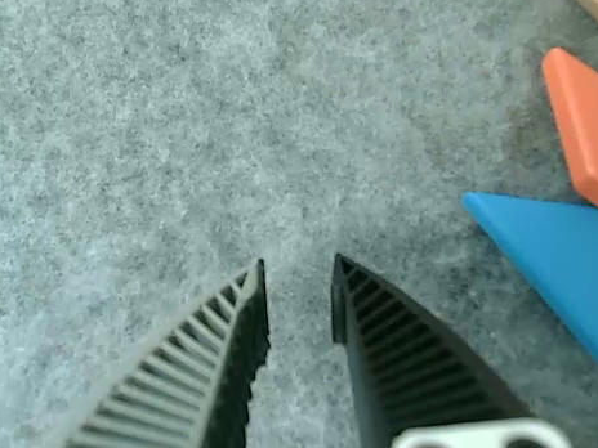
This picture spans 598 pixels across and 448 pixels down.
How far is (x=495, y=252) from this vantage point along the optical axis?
0.128m

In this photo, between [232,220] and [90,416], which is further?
[232,220]

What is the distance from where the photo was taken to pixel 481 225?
129 mm

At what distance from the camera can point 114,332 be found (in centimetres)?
13.9

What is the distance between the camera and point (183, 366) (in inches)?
3.79

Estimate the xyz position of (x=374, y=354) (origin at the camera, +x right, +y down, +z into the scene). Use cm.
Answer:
(1.2, 2.1, 9.6)

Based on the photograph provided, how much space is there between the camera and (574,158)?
119 mm

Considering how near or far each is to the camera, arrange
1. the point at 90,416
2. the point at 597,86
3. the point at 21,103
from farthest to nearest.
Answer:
the point at 21,103
the point at 597,86
the point at 90,416

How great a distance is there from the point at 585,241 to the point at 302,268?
60mm

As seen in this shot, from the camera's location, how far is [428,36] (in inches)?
5.26

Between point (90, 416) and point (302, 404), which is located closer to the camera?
point (90, 416)

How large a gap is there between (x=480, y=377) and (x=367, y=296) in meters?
0.027

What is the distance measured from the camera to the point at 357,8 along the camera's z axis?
0.136 m

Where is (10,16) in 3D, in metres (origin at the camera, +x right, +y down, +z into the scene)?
(-0.073, -0.053, 0.148)

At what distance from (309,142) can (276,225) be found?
2.1 cm

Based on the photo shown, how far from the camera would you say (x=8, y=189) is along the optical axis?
5.70 inches

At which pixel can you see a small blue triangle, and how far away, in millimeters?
[561, 267], 121 millimeters

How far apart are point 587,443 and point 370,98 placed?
86mm
